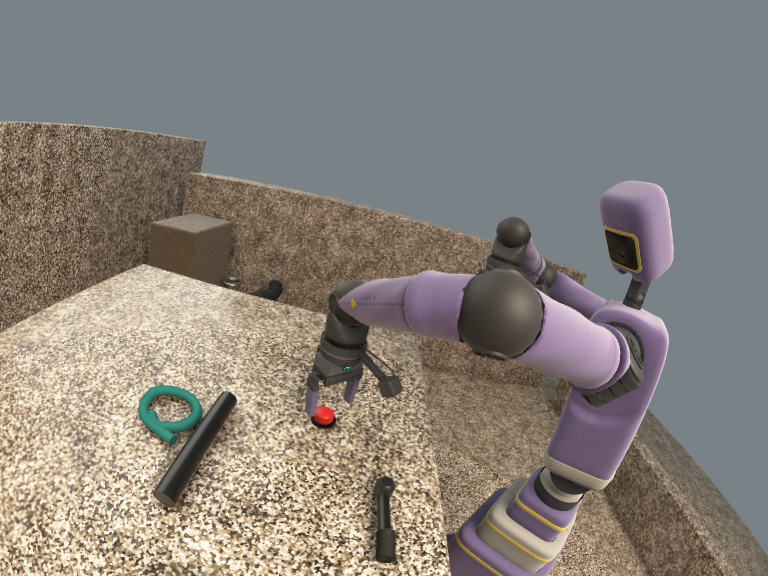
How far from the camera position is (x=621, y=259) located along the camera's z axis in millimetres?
439

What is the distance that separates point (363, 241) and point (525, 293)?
6.166ft

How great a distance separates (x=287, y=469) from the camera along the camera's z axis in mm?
407

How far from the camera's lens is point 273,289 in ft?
6.651

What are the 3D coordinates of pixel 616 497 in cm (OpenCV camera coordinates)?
(127.6, 115.0, 123.4)

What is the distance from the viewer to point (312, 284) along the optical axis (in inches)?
86.39

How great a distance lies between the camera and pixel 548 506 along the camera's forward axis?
0.521 metres

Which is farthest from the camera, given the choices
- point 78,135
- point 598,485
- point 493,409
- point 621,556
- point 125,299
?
point 493,409

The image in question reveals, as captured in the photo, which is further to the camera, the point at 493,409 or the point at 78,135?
the point at 493,409

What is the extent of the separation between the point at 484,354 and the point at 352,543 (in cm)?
28.7

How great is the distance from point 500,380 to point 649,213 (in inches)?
89.33

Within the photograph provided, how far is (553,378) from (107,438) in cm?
309.6

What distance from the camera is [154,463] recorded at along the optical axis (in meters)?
0.326

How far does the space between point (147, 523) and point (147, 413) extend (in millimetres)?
182

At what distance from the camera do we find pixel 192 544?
24.7cm

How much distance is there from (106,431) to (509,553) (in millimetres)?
813

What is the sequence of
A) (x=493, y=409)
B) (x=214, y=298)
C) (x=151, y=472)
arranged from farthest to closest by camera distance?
1. (x=493, y=409)
2. (x=214, y=298)
3. (x=151, y=472)

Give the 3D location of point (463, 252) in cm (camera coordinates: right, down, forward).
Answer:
(52.0, -23.2, 210.7)

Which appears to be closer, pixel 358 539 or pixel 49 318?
pixel 358 539

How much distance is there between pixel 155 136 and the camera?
1.631m

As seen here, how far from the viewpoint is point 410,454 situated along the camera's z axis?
1.637 ft

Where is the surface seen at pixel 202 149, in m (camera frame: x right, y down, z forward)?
(-1.488, -1.135, 2.260)
